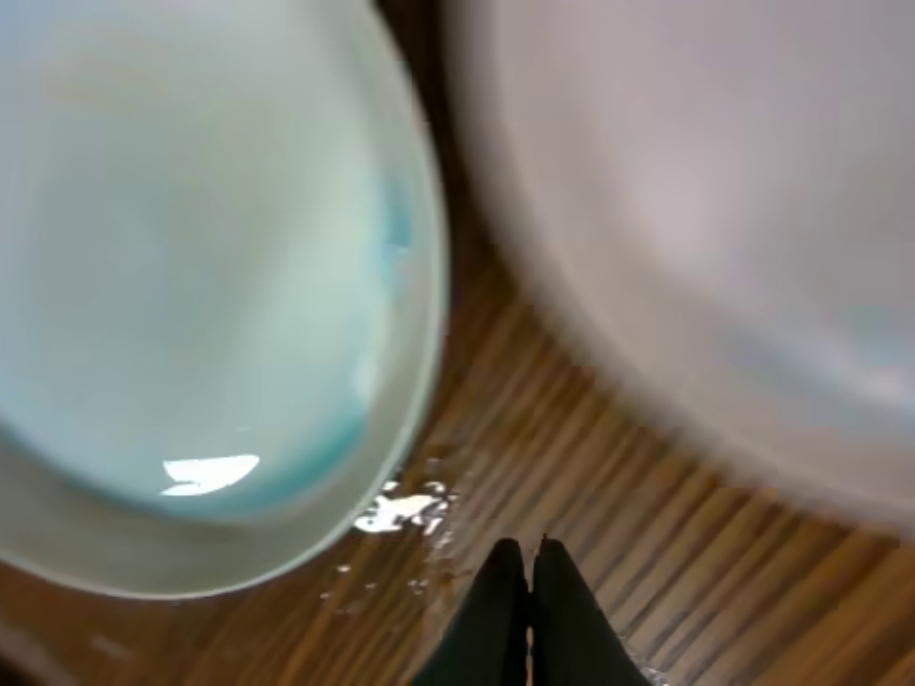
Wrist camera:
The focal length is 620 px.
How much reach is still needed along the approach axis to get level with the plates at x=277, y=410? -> approx. 0.070 m
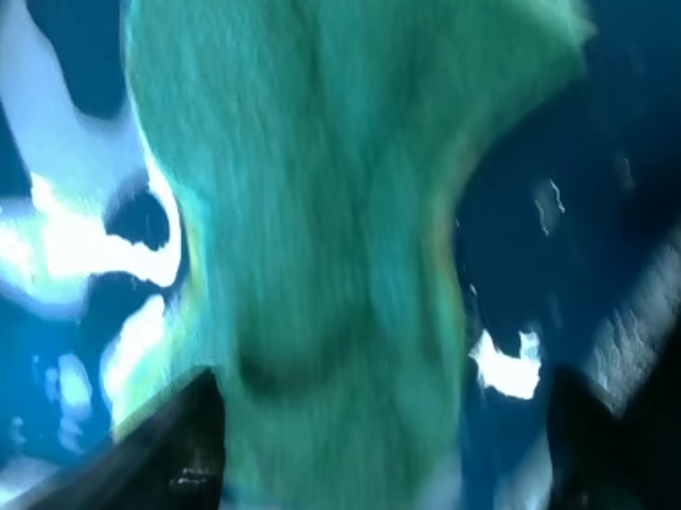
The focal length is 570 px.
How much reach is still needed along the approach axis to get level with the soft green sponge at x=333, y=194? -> approx. 0.028 m
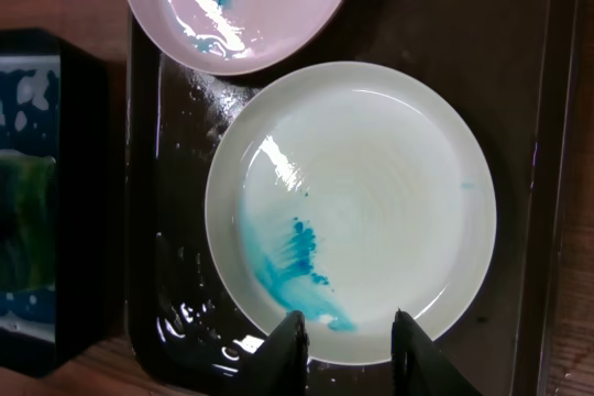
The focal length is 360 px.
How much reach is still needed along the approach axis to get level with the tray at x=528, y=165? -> approx. 0.124 m
